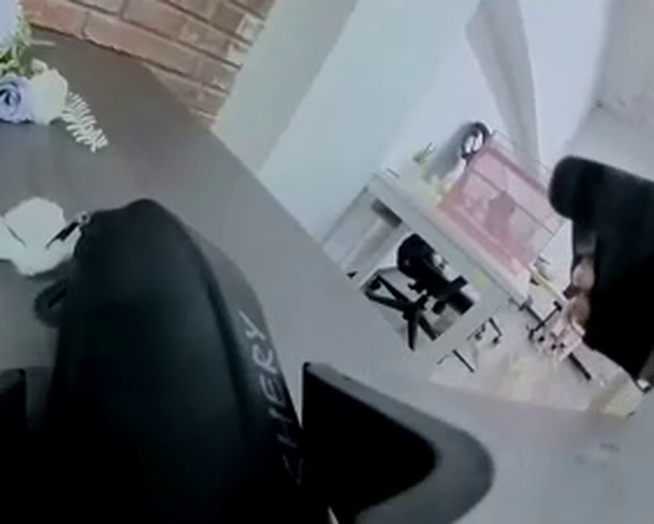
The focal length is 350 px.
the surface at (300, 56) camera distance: 610 mm.
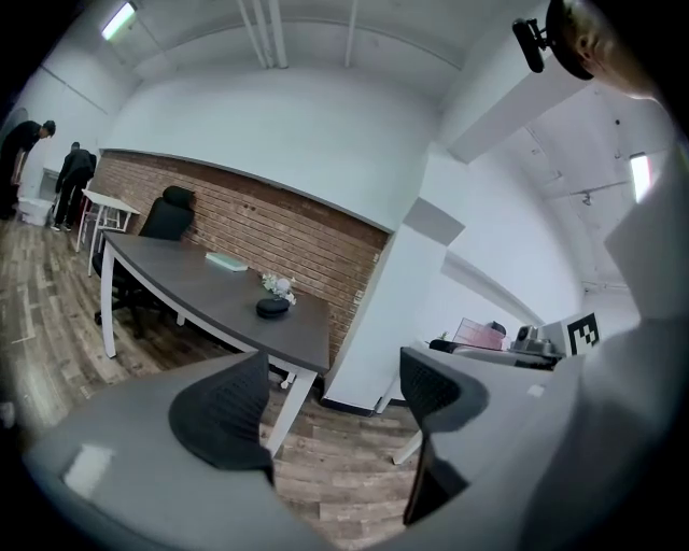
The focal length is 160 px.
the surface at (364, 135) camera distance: 1064 mm.
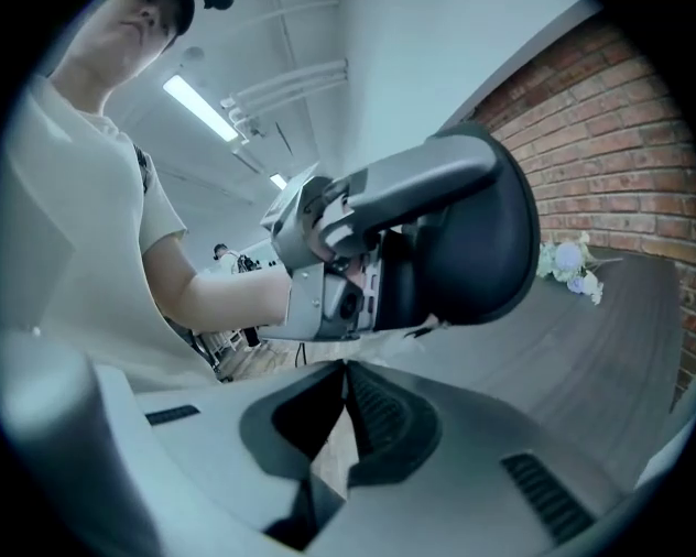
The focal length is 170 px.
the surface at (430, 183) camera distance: 78 mm.
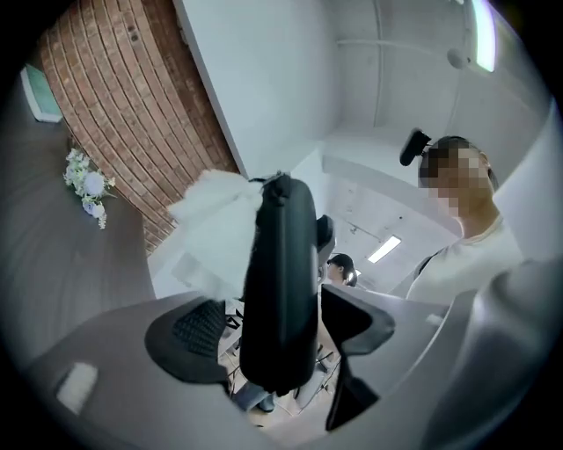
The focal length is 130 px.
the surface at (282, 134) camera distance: 927 mm.
